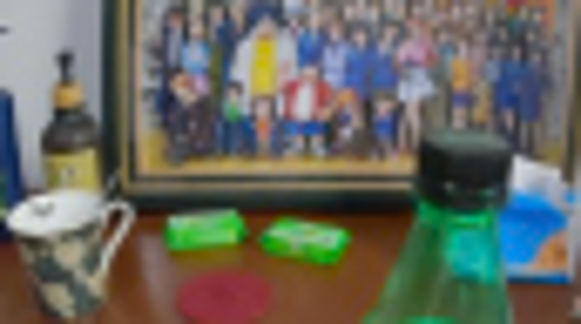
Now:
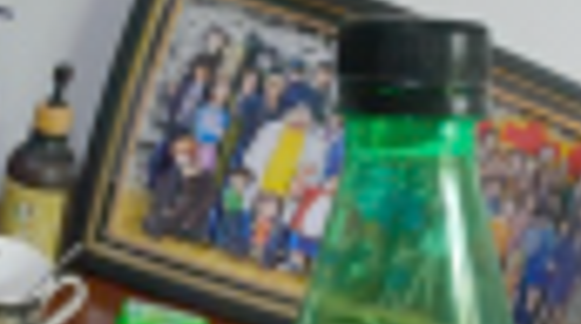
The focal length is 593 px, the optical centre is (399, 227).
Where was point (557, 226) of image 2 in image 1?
[510, 52]
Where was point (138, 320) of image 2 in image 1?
[182, 228]
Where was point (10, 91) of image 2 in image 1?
[25, 90]
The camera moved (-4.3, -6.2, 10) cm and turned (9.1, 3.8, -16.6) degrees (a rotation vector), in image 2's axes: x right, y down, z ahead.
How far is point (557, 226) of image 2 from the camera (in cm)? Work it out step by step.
Match in image 1: (510, 52)
Lens distortion: too large to triangulate
Estimated depth: about 64.1 cm
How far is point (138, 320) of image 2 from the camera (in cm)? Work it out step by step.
Match in image 1: (182, 228)
Lens distortion: too large to triangulate
Estimated depth: about 48.5 cm
